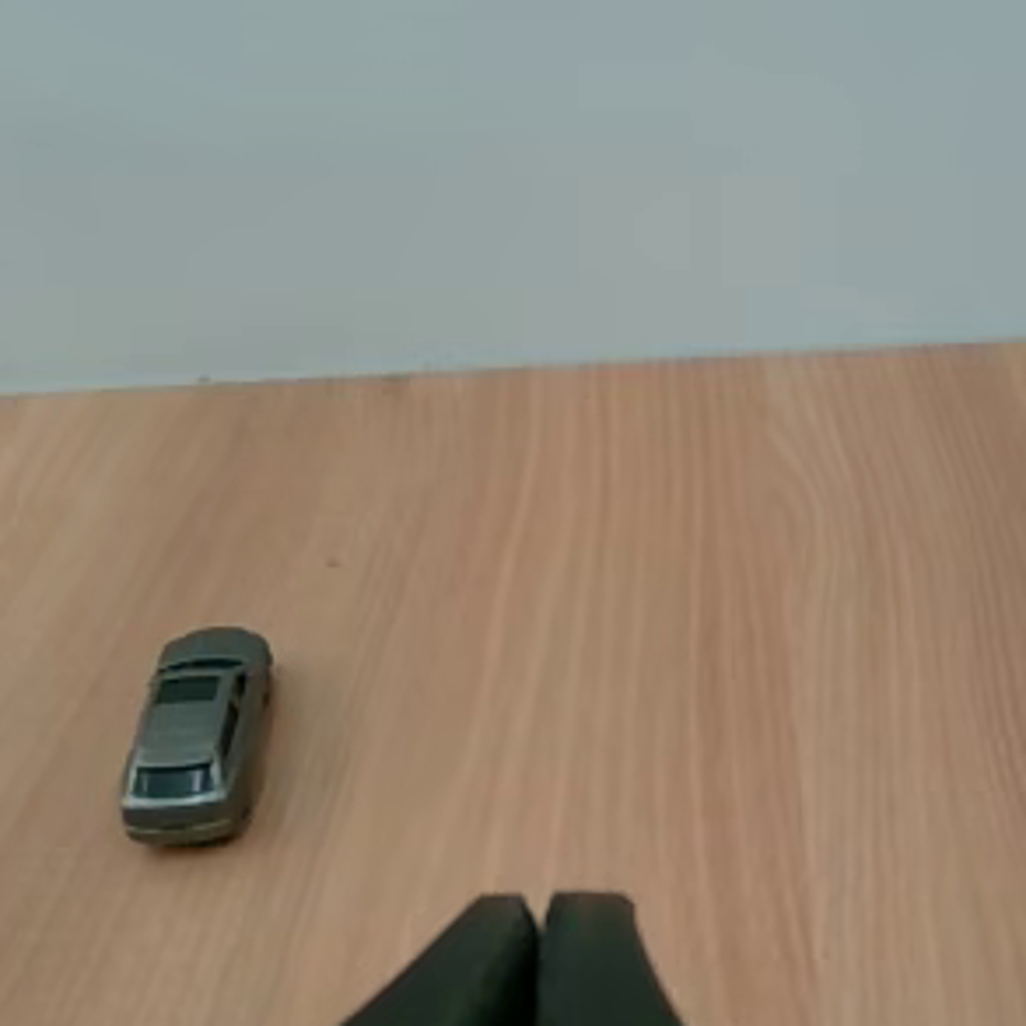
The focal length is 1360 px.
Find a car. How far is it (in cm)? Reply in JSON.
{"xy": [197, 737], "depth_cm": 30.3}
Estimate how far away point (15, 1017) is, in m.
0.268
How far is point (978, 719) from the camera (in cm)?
32.4
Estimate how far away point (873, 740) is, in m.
0.321
